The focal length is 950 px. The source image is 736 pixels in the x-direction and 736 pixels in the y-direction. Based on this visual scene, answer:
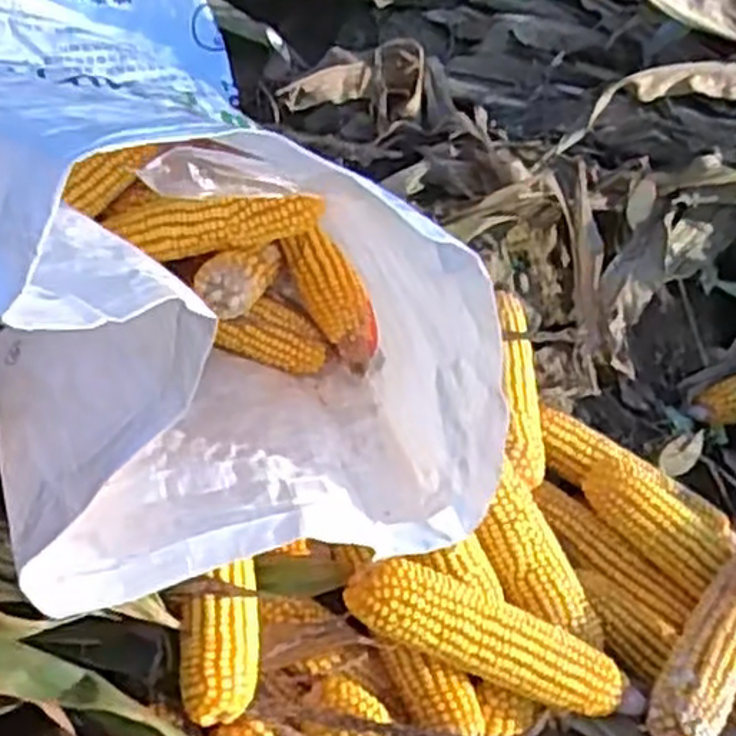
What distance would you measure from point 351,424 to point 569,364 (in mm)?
275

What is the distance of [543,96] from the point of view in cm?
103.2

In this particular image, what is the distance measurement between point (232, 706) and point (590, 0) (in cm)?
91.0

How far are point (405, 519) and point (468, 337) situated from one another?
141 mm

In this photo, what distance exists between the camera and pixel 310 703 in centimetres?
66.9

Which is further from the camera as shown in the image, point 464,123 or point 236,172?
point 464,123

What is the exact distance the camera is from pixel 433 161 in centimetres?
96.0

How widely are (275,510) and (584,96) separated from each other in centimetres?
61.2

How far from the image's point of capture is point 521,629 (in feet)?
2.192

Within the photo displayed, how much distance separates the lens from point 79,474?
1.765 feet

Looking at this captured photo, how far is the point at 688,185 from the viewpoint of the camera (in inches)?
38.57

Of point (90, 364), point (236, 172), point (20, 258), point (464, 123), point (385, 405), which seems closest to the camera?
point (20, 258)

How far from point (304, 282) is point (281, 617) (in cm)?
26.9

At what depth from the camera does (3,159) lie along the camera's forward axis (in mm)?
389

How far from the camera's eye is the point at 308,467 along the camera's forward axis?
0.675m

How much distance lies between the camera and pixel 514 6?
114.5 cm

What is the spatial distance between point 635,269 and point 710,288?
16.3cm

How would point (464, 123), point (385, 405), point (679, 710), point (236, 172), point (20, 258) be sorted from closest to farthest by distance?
point (20, 258) < point (236, 172) < point (679, 710) < point (385, 405) < point (464, 123)

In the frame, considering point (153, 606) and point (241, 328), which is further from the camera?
point (241, 328)

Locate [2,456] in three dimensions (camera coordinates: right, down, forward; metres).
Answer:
(-0.231, 0.055, 0.599)

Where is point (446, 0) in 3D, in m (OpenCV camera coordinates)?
(0.097, -0.453, 1.150)

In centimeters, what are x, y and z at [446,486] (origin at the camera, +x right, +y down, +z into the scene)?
(5.5, 8.3, 68.3)
